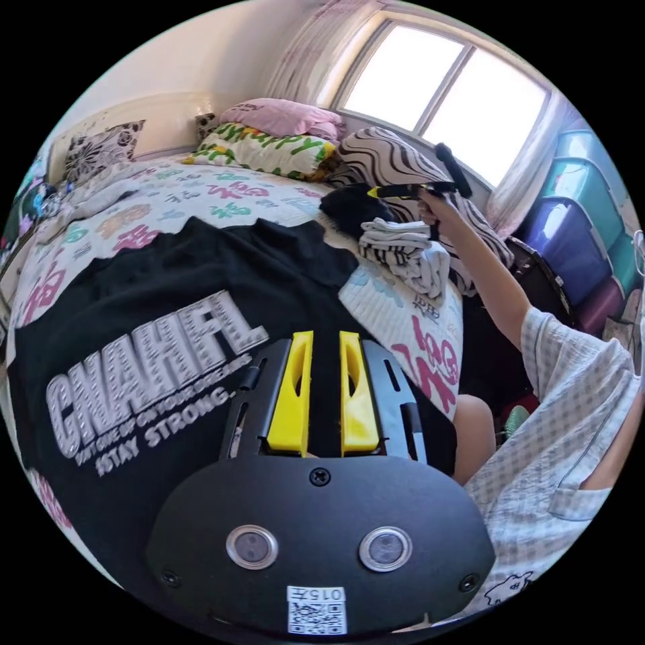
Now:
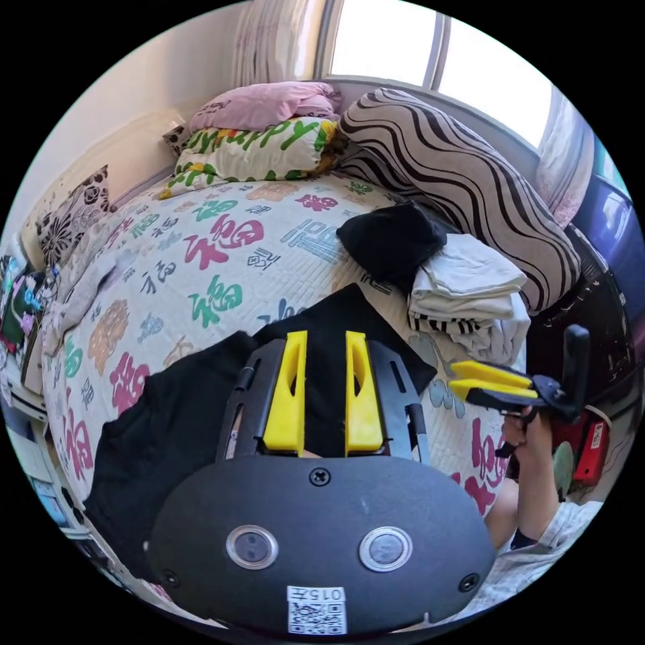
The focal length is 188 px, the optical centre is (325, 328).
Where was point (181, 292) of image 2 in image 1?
[204, 204]
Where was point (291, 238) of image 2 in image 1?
[287, 201]
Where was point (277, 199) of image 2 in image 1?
[280, 184]
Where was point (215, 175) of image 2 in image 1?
[233, 159]
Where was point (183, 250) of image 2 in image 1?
[206, 189]
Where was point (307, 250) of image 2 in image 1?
[298, 208]
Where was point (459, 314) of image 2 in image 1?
[394, 242]
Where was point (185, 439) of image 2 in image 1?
[181, 258]
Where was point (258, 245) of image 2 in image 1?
[264, 198]
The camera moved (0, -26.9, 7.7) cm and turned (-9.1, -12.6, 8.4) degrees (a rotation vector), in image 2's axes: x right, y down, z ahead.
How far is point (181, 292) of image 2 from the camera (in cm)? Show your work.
Same point in image 1: (204, 204)
Lens distortion: too large to triangulate
Estimated depth ≈ 30.6 cm
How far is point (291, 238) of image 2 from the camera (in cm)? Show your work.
Same point in image 1: (287, 201)
Lens distortion: too large to triangulate
Estimated depth ≈ 38.9 cm
